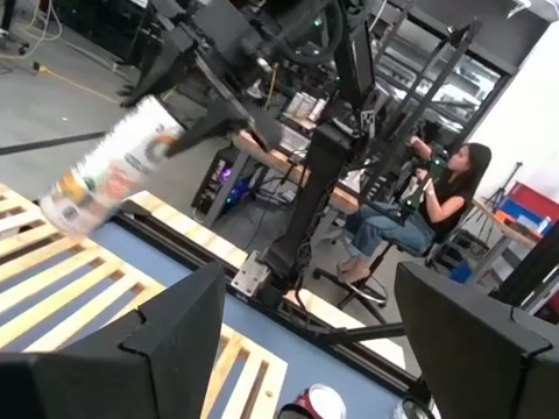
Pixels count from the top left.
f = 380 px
Question: How far does the hand have to reach forward to get level with the red Coca-Cola can at column 315, row 402? Report lengths in metres. A rough figure will do. Format: JSON
Answer: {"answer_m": 0.26}

Question: Report the horizontal and vertical correction that brings the gripper in line with the red Coca-Cola can at column 315, row 402. Report lengths in metres. A rough figure will do. Format: JSON Use signs: + is left and down.
Answer: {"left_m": -0.04, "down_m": 0.32}

